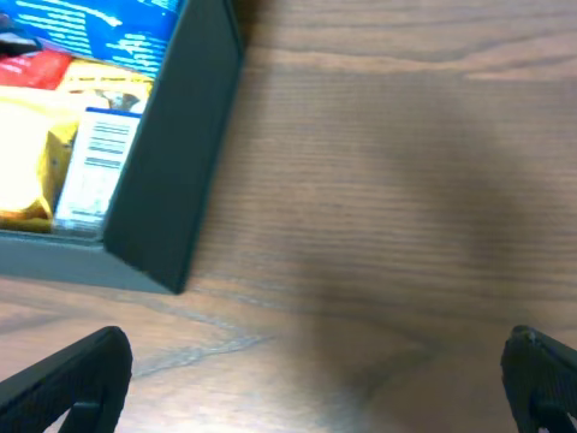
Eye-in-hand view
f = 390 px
[INFO] the blue packet lateral position vs fingertips: 10.8 centimetres left.
[INFO] up/down move to align with the blue packet (tool frame): 7.4 centimetres up.
[INFO] the blue packet distance along gripper axis: 16.2 centimetres.
